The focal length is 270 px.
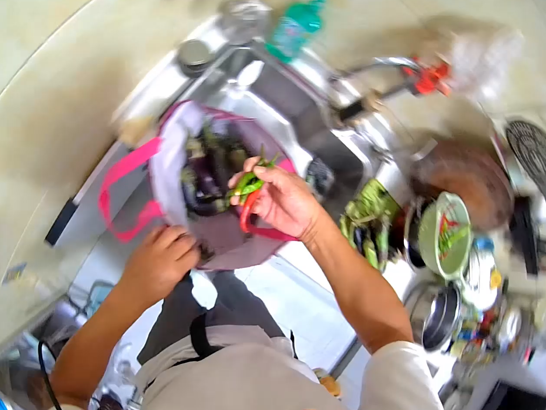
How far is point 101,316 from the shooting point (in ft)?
1.007

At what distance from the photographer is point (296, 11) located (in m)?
0.545

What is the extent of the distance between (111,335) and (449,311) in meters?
1.169

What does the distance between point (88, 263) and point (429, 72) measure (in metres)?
1.584

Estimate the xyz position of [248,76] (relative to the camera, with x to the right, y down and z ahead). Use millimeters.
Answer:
(-55, -343, 655)

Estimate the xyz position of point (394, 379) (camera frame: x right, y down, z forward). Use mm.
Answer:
(148, 195, 236)

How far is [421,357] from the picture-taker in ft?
0.903

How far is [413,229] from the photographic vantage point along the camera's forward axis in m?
0.807

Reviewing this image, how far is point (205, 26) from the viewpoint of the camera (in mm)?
638

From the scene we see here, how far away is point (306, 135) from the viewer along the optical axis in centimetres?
94.1

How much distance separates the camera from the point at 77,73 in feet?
0.980

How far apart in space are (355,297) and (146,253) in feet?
1.014

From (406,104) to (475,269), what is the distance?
676 millimetres

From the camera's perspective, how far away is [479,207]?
2.191 ft

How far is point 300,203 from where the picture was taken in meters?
0.390

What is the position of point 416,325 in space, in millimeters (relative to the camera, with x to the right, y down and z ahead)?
(521, 410, 769)

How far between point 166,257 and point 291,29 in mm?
630
